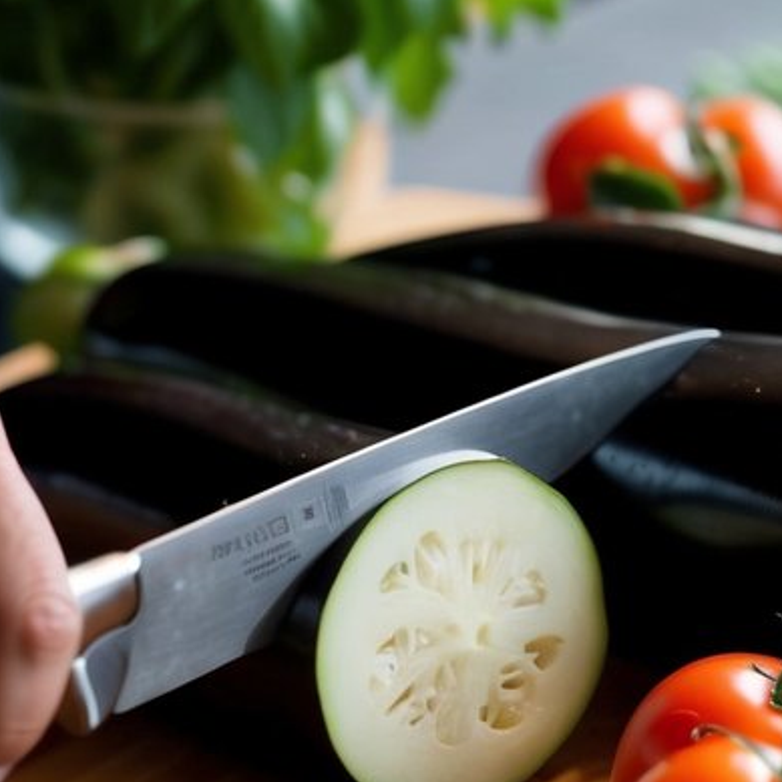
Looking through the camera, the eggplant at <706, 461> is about 1012 millimetres away.
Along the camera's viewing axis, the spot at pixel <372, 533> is 952 millimetres out.
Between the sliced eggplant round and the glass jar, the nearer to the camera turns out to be the sliced eggplant round.
